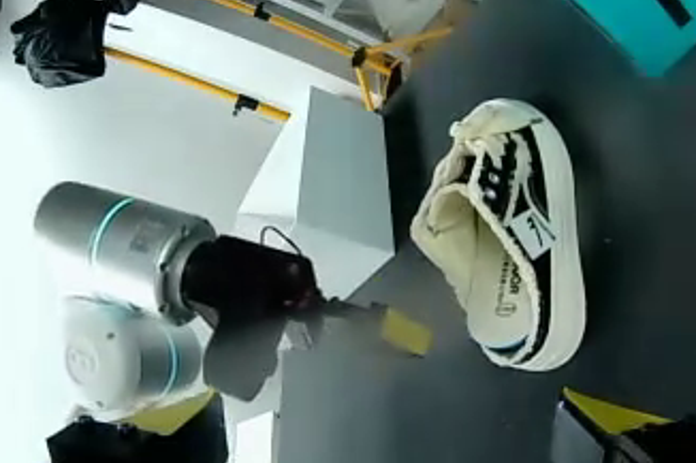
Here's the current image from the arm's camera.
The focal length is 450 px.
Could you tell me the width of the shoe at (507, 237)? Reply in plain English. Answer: Roughly 129 mm.
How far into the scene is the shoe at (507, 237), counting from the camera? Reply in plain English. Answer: Approximately 304 mm.
